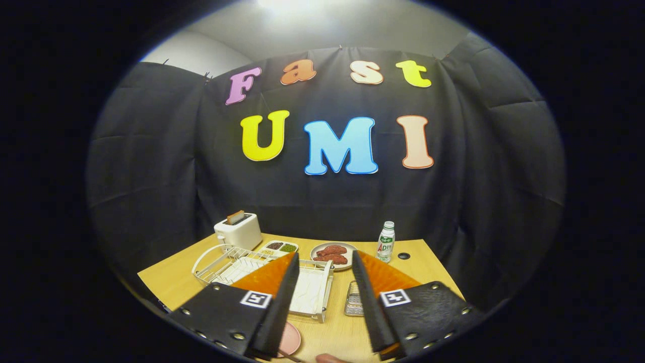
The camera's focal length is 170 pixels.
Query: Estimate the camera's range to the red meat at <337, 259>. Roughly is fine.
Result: 23 in
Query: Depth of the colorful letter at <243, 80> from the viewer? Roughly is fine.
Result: 29 in
